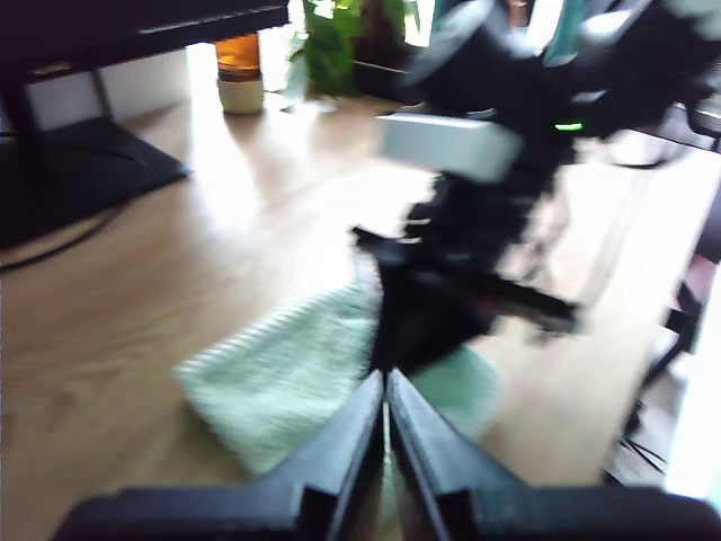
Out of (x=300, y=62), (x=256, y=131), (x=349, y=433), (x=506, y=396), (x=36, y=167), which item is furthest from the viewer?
(x=300, y=62)

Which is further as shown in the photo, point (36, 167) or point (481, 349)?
point (36, 167)

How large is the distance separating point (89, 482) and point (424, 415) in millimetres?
235

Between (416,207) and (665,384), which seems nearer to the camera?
(416,207)

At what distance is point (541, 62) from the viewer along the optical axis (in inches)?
10.61

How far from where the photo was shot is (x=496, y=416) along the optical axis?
1.009 feet

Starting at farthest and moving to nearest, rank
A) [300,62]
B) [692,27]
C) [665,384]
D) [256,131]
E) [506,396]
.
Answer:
[665,384], [300,62], [256,131], [506,396], [692,27]

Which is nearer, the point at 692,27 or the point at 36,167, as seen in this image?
the point at 692,27

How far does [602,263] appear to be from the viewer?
0.434 meters

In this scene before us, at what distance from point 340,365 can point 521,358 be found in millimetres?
124

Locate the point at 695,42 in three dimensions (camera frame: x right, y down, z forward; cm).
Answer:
(16.0, -11.5, 24.9)

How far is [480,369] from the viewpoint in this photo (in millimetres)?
322

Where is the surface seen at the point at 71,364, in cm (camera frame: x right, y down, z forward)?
(-18.7, 5.5, 32.2)

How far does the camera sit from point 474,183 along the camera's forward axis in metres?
0.291

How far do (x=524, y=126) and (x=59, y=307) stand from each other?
1.084 ft

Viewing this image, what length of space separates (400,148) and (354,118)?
0.430 m

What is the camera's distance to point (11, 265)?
0.388m

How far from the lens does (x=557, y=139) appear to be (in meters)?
0.294

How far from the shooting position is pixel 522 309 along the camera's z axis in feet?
0.875

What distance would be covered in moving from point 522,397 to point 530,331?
0.061m

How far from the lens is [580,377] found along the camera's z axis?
33.5 centimetres

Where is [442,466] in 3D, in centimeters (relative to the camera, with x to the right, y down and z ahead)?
(1.2, 3.1, 8.4)

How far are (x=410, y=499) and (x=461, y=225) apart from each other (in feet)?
0.680
